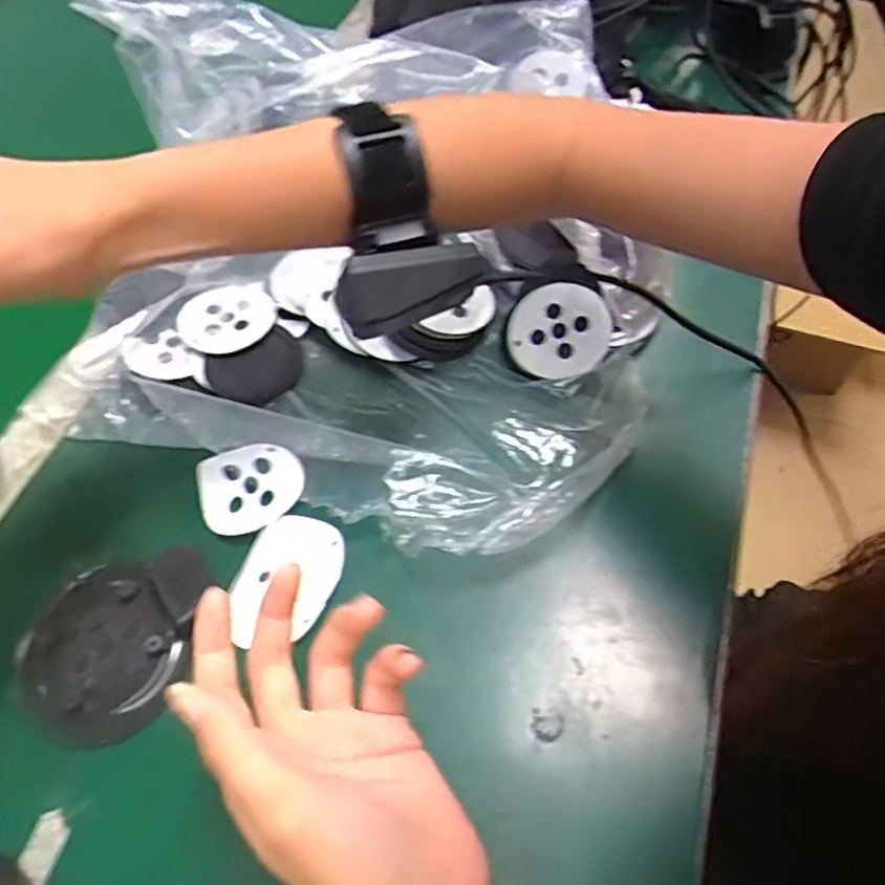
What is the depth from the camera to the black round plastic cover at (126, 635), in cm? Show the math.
Edge pixels: (191, 547), (46, 733)
Actual size across the line of sight: about 11.7 cm
Apparent size = sqrt((191 - 46)^2 + (733 - 547)^2) = 236 px
Focal length: about 650 px
Depth = focal length * actual size / apparent size = 650 * 11.7 / 236 = 32.2 cm
